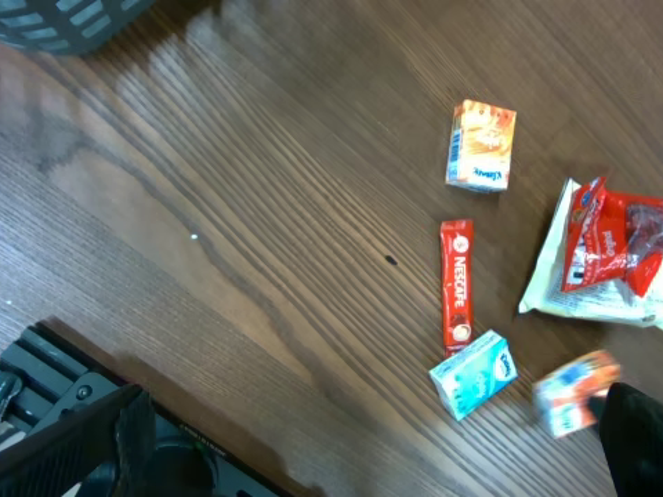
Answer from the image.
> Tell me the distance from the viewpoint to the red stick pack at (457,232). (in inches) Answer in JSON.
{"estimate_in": 16.3}
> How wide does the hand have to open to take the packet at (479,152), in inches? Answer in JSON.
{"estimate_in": 2.1}
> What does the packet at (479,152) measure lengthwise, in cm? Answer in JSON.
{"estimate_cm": 7.7}
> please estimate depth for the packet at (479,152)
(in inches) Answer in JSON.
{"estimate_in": 15.6}
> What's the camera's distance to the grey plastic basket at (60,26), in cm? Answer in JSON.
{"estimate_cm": 26.7}
